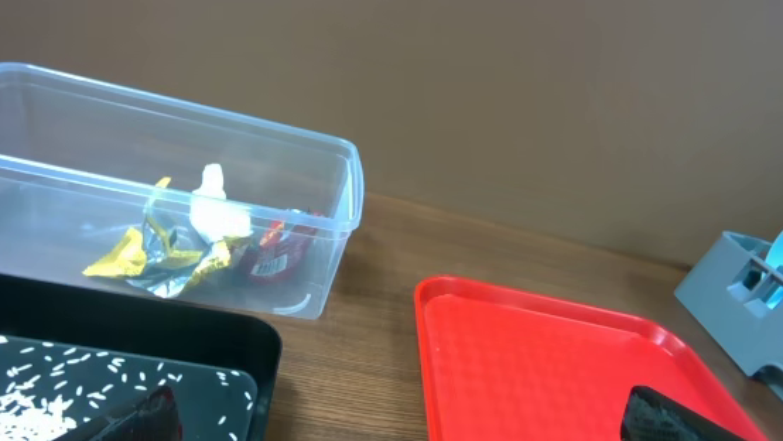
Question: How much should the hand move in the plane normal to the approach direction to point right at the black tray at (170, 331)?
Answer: 14.7 centimetres to the left; 10.1 centimetres down

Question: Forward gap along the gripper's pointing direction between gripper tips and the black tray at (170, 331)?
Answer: About 16.3 centimetres

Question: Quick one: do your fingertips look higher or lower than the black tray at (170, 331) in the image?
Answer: Lower

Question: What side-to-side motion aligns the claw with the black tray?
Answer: 14.7 centimetres to the left

